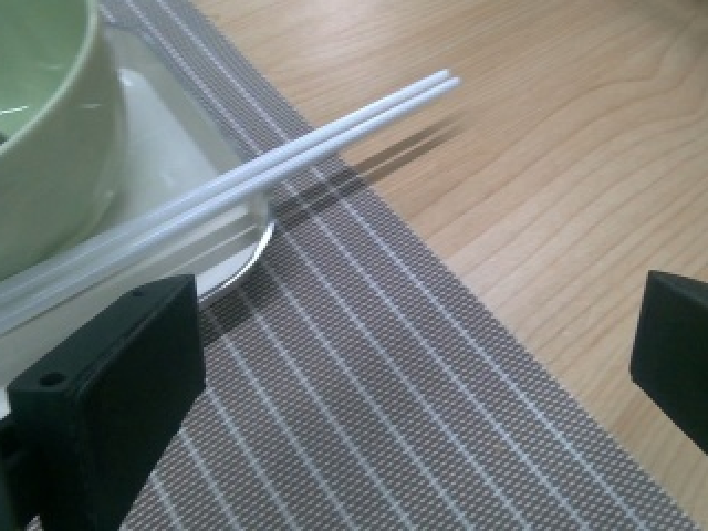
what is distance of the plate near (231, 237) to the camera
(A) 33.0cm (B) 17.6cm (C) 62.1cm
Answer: B
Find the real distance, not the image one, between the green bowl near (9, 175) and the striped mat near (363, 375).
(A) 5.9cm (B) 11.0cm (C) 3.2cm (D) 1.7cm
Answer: B
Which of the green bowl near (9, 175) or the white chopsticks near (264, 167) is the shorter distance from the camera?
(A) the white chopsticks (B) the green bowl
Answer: B
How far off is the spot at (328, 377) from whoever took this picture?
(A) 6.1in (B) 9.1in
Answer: A
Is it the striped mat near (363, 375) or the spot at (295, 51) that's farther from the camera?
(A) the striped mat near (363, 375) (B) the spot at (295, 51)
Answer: B
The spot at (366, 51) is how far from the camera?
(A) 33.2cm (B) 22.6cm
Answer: B
